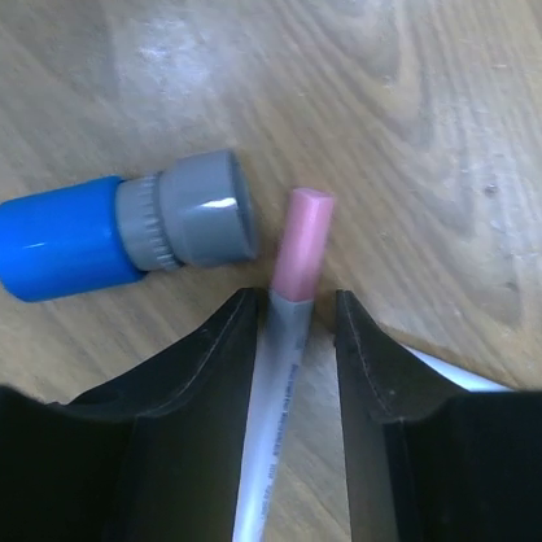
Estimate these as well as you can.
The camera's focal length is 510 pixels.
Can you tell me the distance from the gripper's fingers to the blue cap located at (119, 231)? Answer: 5.3 centimeters
